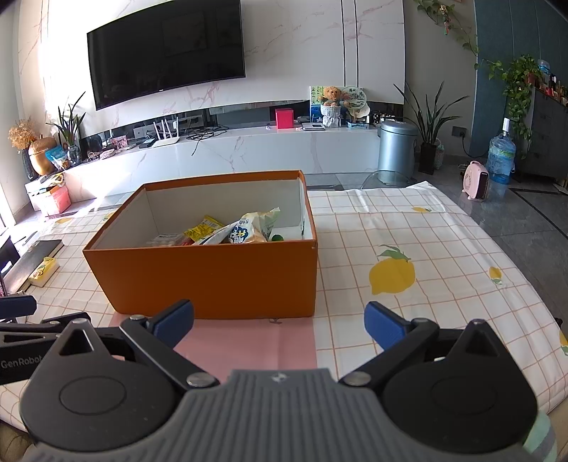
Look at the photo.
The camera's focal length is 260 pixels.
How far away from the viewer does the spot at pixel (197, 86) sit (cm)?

160.5 cm.

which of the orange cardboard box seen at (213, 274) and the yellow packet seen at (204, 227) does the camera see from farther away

The yellow packet, I'd say.

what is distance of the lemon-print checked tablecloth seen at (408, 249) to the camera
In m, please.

Maybe 0.426 m.

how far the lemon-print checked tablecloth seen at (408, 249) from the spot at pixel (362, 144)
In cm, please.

I get 145.0 cm.

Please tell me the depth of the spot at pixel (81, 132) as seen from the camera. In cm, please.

Somewhere near 167.3 cm.

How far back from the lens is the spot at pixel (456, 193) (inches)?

The camera is 59.7 in from the spot at pixel (456, 193).

